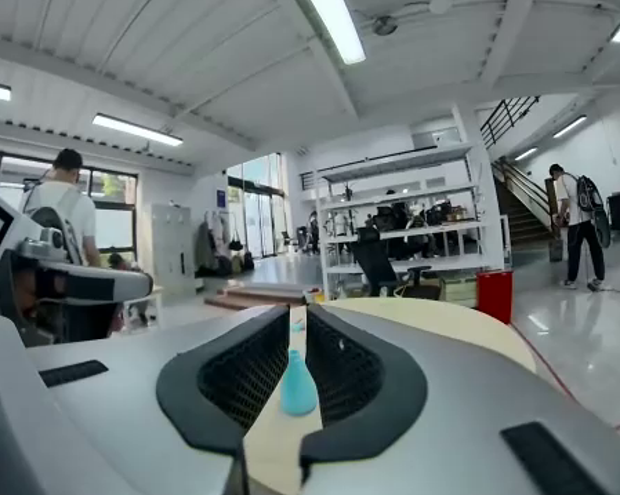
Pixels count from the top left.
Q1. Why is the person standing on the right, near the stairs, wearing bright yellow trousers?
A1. The trousers that person is wearing are black, not yellow.

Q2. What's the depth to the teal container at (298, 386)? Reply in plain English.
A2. 0.42 m or so.

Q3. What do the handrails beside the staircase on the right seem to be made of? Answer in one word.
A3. Metal

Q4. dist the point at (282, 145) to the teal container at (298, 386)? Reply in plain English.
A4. About 3.40 m.

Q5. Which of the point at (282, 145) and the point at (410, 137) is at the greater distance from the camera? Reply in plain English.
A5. The point at (410, 137), I'd say.

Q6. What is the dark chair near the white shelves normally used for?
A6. Sitting on

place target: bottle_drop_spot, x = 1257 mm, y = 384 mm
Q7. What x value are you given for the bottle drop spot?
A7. 1257 mm

